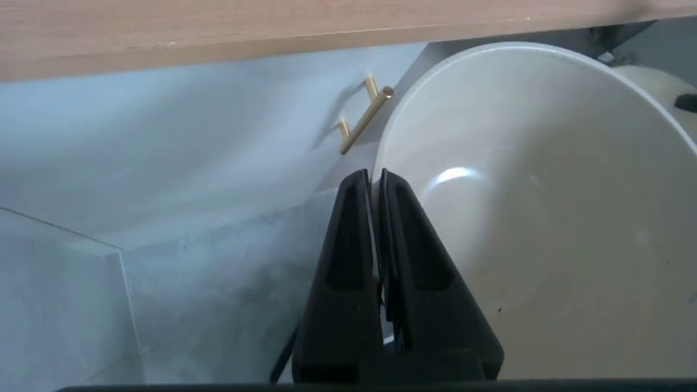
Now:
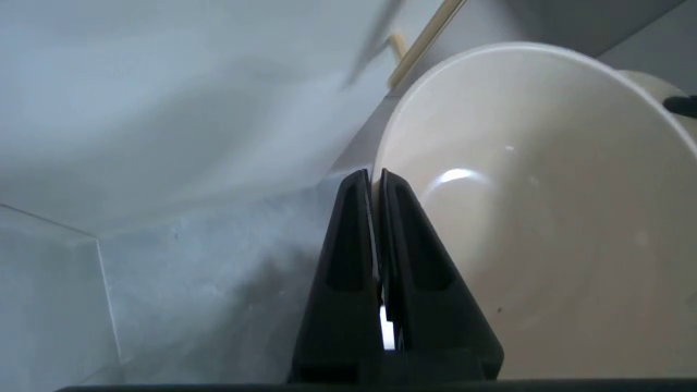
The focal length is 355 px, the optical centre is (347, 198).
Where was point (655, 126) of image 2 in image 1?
moved
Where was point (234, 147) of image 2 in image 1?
[235, 190]
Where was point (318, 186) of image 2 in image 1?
[306, 204]
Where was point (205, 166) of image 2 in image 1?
[213, 202]
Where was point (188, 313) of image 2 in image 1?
[195, 311]
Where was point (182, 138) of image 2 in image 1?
[199, 190]
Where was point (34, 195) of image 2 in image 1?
[95, 227]
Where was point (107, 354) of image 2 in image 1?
[129, 345]
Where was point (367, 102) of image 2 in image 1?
[333, 155]
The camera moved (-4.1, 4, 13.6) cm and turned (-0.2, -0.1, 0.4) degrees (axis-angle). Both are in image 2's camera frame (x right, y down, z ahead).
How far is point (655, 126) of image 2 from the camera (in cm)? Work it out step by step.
Match in image 1: it moved, so can't triangulate
Estimated depth ~ 14.6 cm
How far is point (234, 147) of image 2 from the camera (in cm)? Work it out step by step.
Match in image 1: (235, 190)
Lens distortion: small
With the camera's turn undone = (235, 190) rotated by (0.2, 0.1, -0.4) degrees = (236, 190)
Parallax in y = 190 - 147 = 43 px
Pixels from centre = 190 - 198 = -8 px
Depth = (focal length * move down - pixels from centre * move ahead) / parallax = (355 * 4 - (-8) * 13.6) / 43 = (1420 - (-108.8)) / 43 = 1528.8 / 43 = 35.6 cm
